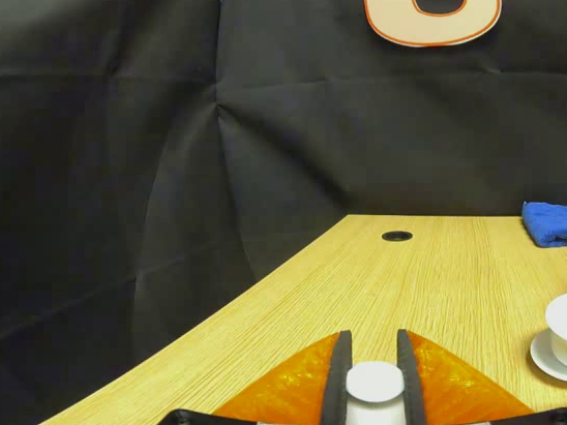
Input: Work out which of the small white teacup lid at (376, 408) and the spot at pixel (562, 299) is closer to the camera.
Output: small white teacup lid at (376, 408)
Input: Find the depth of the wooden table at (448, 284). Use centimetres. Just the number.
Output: 35.9
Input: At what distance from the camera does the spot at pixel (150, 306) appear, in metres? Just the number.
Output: 0.556
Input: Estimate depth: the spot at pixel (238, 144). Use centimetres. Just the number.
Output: 72.1
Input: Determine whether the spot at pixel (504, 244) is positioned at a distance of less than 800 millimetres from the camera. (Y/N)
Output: Y.
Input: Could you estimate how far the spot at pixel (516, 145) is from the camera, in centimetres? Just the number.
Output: 50.3
